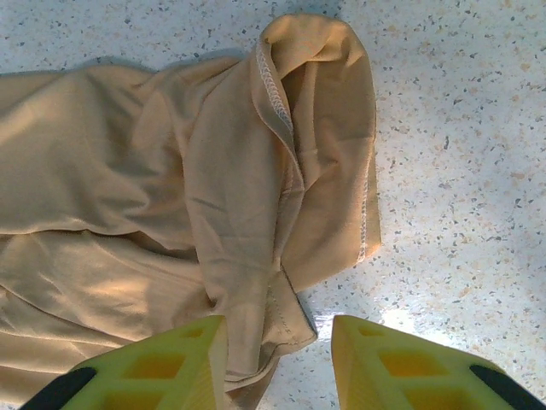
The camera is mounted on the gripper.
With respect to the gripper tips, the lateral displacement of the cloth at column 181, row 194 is 2.4in left.
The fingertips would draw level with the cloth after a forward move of 4.9in.
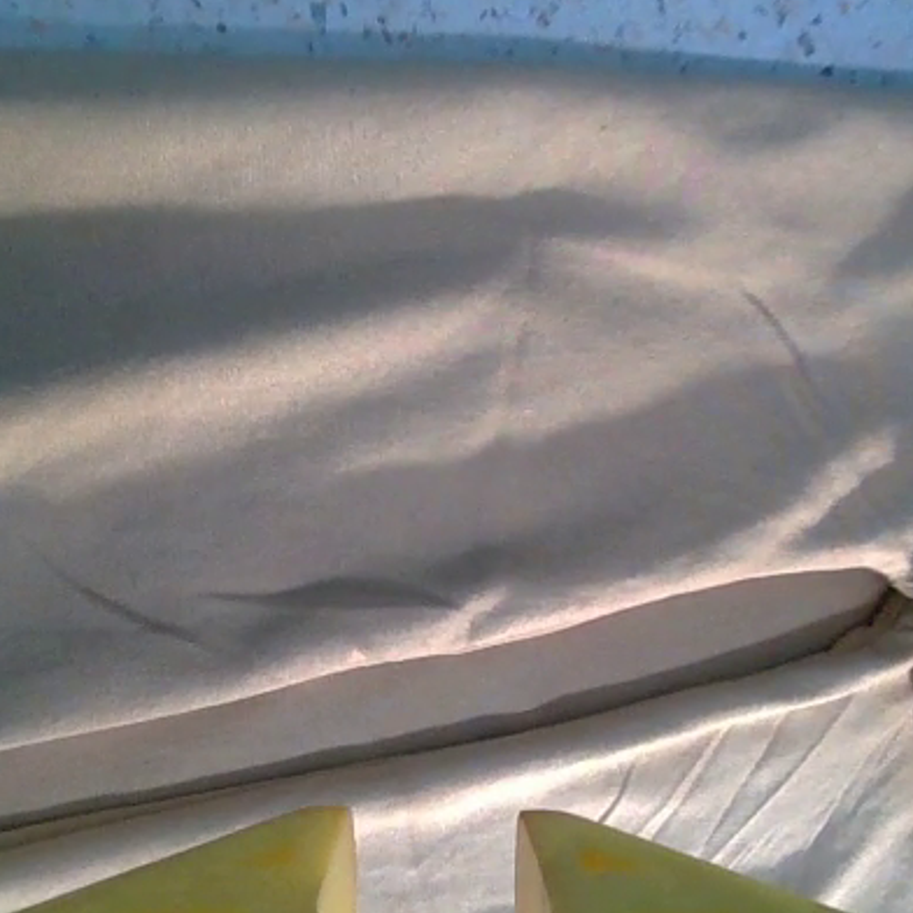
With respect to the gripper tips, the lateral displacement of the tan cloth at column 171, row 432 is 1.7in left.
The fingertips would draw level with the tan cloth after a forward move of 2.7in.
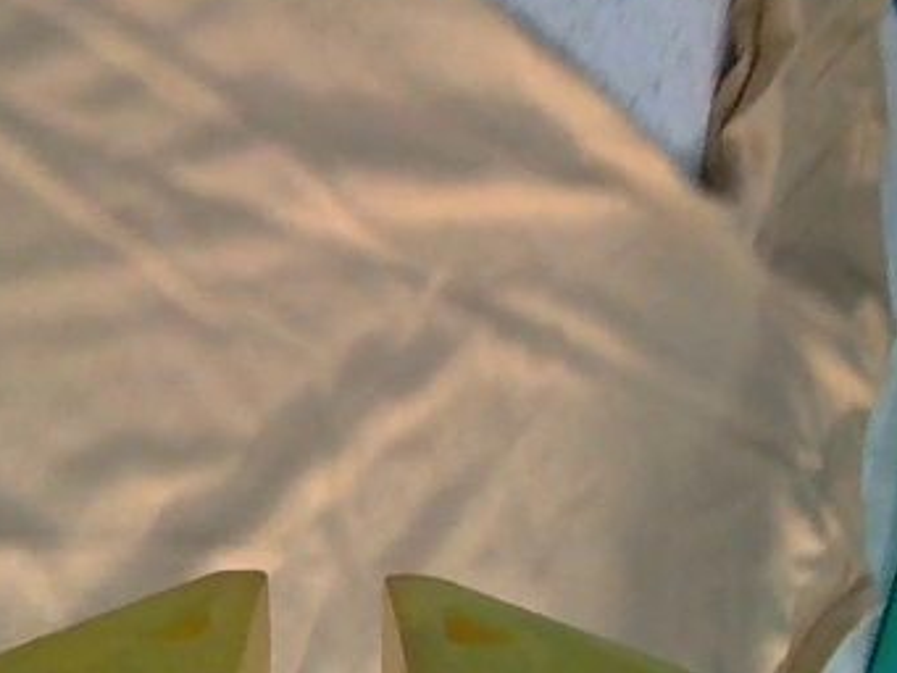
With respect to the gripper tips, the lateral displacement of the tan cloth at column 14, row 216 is 2.5in left.
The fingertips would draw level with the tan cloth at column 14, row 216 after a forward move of 4.6in.
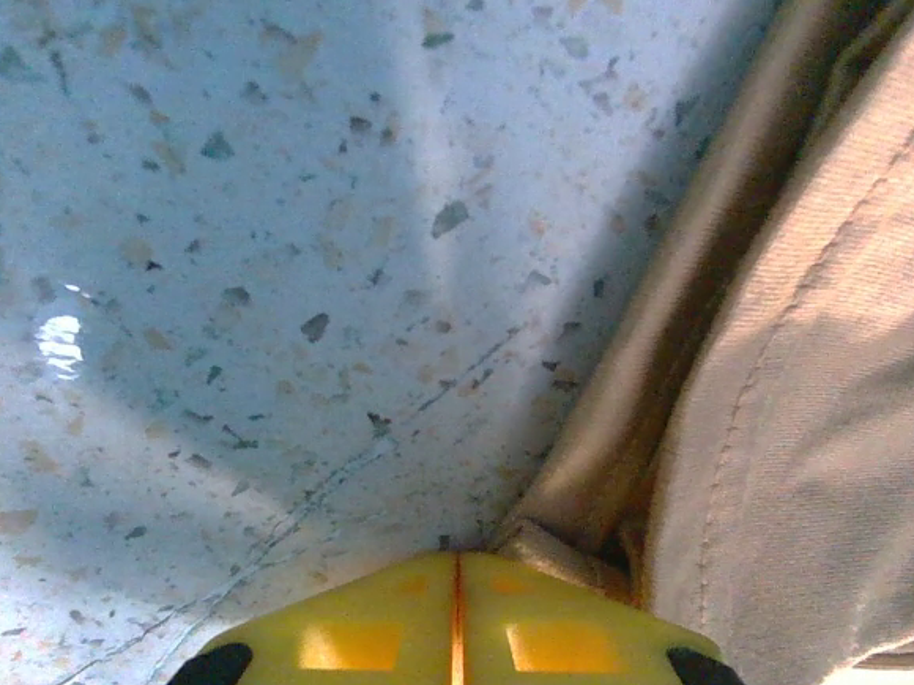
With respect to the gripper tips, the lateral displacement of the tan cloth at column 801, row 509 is 2.0in right.
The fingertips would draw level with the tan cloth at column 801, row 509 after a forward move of 0.2in.
